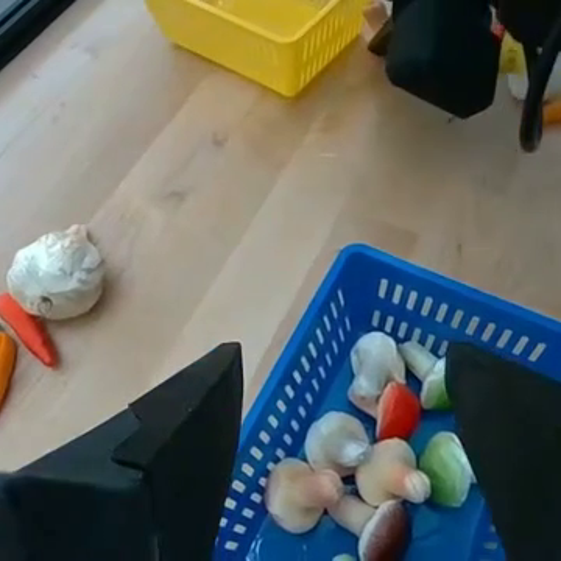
Question: To centre the blue basket at pixel (381, 295) by trimming the frame, which side should I trim, left or right?
Answer: left

Question: Pulling a string tight with the toy mushroom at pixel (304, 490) as the anchor and the garlic bulb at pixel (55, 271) as the far end, which way does it stretch in the image, left or right?
Answer: left

Question: If I'm facing the camera, should I look to my left or right of the toy mushroom to find the garlic bulb?
Answer: right

Question: Tearing strips off a print of this image starting at its top, which of the red carrot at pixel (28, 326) or the toy mushroom is torn away first?
Answer: the red carrot

Question: Does the right half of the photo contain more or less of the red carrot than the left half?
Answer: less

Question: If the gripper ignored the item closer to the image's bottom edge, which of the toy mushroom or the garlic bulb would it pick?
Answer: the garlic bulb

